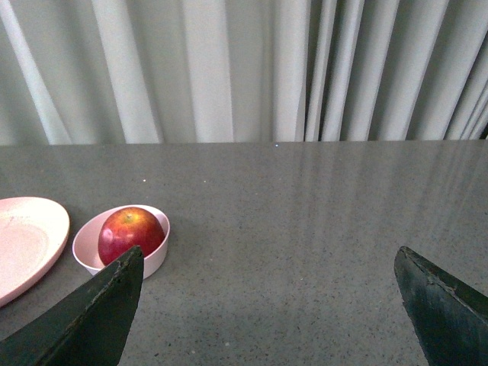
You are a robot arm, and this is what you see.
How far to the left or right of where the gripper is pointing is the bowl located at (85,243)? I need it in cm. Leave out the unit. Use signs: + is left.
21.7

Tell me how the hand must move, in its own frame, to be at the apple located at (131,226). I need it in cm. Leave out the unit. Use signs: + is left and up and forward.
(14.4, -15.3, 21.3)

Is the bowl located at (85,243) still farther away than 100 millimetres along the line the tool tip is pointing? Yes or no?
Yes.

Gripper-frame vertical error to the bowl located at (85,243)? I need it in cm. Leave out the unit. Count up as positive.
-19.4

